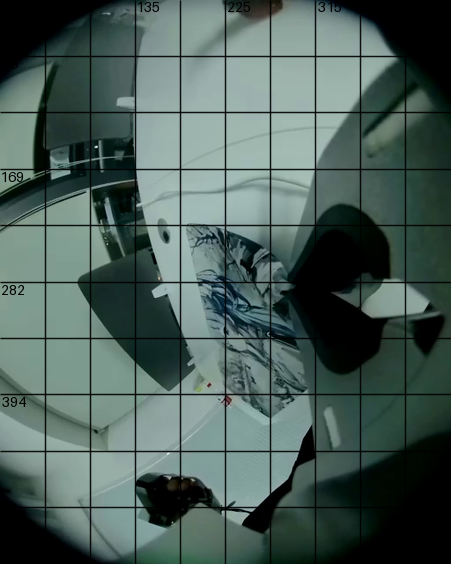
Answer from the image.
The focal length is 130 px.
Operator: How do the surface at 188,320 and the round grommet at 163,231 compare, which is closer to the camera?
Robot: the round grommet at 163,231
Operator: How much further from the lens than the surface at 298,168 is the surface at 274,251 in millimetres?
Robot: about 58 mm
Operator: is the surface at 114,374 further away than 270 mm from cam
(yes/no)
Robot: yes
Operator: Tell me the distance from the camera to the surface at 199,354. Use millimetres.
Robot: about 608 mm
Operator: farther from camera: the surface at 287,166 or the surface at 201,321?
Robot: the surface at 201,321
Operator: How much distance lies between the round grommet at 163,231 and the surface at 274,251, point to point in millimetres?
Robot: about 278 mm
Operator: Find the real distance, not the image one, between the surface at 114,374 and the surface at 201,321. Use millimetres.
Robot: about 669 mm
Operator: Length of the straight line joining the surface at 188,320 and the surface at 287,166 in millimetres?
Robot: about 480 mm
